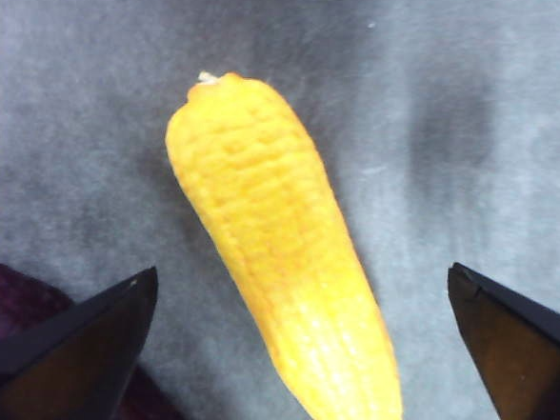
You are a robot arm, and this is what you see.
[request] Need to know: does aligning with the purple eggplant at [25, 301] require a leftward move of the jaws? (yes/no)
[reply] Yes
